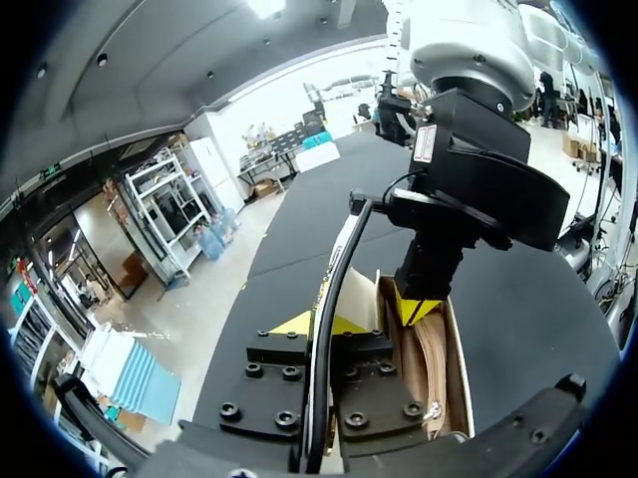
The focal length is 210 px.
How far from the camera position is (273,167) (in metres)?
5.50

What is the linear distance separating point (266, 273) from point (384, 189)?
47.1 centimetres

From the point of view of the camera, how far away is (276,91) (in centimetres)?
470.5

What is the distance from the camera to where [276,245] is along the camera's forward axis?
2.184ft

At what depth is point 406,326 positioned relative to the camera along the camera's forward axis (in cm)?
22.3

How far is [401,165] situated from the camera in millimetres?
831

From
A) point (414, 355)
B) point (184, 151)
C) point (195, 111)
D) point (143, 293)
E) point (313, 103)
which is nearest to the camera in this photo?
point (414, 355)

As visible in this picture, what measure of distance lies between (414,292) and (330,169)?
113.7 centimetres

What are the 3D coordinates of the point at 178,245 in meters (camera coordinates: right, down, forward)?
(-2.489, 0.152, 3.164)

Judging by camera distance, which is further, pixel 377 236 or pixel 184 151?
pixel 184 151

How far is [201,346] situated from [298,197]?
162.5 cm

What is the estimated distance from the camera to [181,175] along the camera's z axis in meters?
3.47

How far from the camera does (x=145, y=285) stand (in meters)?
3.48

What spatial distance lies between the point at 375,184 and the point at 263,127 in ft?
18.41

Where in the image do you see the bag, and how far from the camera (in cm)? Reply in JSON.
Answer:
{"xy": [434, 369], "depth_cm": 16.5}

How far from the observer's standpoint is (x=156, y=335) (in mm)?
1892

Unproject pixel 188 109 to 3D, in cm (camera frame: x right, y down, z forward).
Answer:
(-363.1, -357.9, 426.0)

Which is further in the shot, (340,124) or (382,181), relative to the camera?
(340,124)
